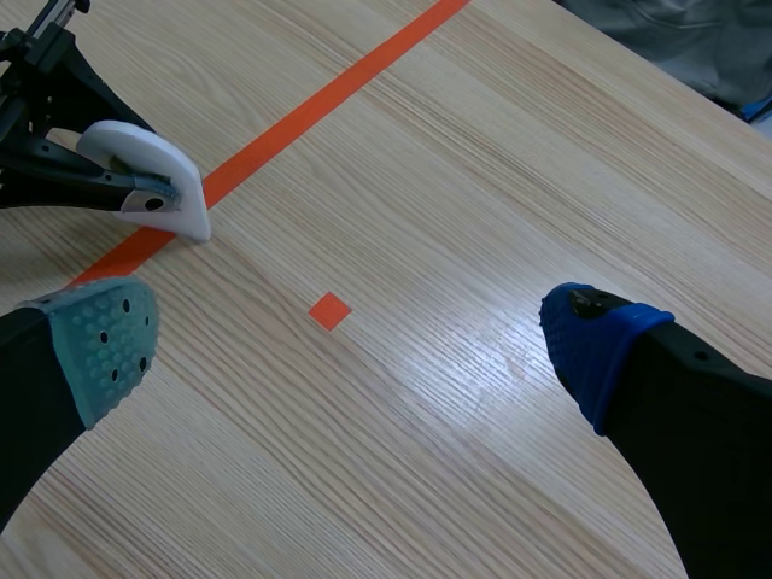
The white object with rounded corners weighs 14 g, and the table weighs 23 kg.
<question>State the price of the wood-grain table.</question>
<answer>Can't tell from the photo.</answer>
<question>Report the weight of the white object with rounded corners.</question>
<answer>The white object with rounded corners weighs 14 g.</answer>
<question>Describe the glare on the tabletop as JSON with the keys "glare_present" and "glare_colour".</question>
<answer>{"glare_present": true, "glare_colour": "white"}</answer>
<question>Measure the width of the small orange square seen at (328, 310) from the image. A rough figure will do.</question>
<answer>0.02 m</answer>
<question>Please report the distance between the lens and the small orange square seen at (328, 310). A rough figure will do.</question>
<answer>0.31 m</answer>
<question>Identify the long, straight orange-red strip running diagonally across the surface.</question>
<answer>It looks like a strip of coloured tape.</answer>
